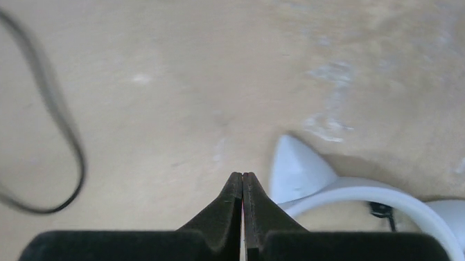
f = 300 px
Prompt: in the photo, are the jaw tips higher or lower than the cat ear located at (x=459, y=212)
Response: Higher.

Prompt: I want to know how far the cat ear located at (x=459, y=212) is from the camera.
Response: 23.2 cm.

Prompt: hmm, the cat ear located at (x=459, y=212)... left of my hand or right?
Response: Right.

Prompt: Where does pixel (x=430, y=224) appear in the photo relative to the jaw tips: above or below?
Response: Below.

